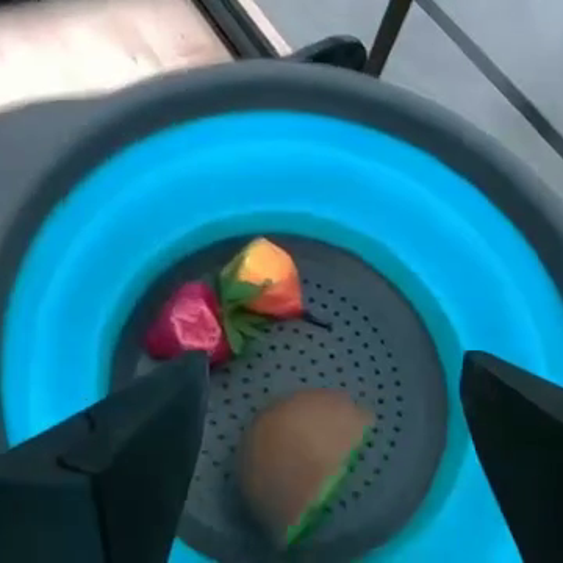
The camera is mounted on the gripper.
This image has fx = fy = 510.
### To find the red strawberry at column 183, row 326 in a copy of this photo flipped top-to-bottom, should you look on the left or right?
left

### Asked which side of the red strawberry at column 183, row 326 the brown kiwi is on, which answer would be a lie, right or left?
left

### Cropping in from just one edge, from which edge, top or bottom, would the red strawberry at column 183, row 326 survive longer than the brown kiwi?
bottom

